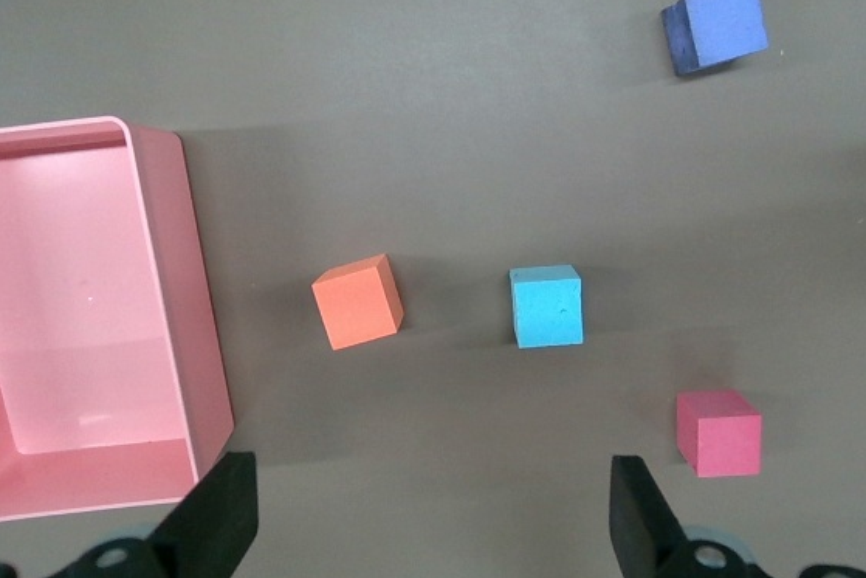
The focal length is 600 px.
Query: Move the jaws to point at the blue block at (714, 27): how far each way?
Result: 20.5 centimetres to the right and 20.8 centimetres up in the end effector's frame.
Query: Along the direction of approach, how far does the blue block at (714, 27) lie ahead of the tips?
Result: 34.0 centimetres from the fingertips.
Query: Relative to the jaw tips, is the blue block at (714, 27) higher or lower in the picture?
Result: In the picture, the blue block at (714, 27) appears higher than the jaw tips.
